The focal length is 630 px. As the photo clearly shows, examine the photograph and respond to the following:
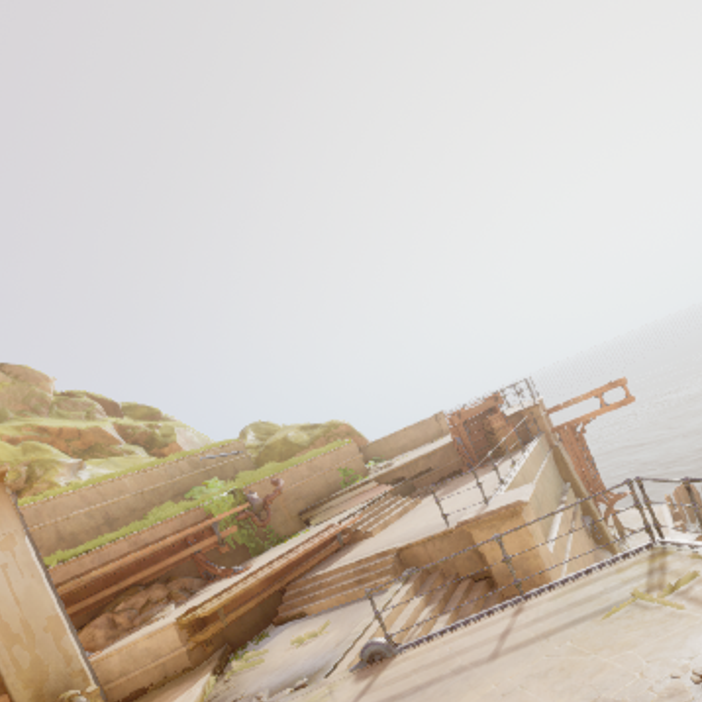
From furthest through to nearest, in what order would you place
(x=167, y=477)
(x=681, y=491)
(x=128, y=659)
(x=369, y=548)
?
(x=681, y=491) > (x=167, y=477) > (x=369, y=548) > (x=128, y=659)

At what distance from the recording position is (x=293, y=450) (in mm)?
26841

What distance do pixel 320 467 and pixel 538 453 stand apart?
24.1 feet

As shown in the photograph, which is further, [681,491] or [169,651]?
[681,491]

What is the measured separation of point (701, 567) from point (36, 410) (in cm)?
2803

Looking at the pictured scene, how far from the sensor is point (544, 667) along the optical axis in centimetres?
611

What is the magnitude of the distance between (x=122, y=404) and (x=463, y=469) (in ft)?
68.6

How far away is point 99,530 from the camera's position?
649 inches

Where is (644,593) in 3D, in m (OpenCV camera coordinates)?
(3.51, 2.91, 6.75)

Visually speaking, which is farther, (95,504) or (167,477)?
(167,477)

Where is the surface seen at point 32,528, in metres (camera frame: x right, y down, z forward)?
(-7.05, 4.17, 15.12)

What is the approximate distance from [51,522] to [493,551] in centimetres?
1031

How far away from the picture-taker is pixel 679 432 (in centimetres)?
5318

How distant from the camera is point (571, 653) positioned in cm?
612

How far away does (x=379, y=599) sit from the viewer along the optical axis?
1210 cm

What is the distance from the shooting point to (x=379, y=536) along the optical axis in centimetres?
1621

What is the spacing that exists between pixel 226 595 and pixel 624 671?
9704mm

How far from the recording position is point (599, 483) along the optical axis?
2300 cm

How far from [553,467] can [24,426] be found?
19888mm

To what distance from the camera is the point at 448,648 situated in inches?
310

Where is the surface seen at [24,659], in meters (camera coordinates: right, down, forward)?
(-4.35, 4.27, 8.85)

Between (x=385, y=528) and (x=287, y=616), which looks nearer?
(x=287, y=616)

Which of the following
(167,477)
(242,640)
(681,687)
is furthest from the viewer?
(167,477)
